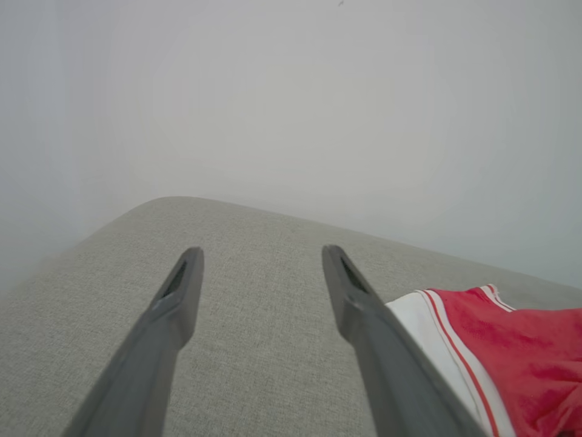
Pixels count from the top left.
* **the spot at (566, 275) range from camera:** 65.8 cm
* **measured distance the spot at (566, 275) to the spot at (239, 374):** 75.5 cm
* **depth at the spot at (268, 84):** 52.4 cm
* **the spot at (226, 246) range from camera:** 37.0 cm
* **the spot at (268, 84)–the spot at (226, 246) distance:** 31.9 cm
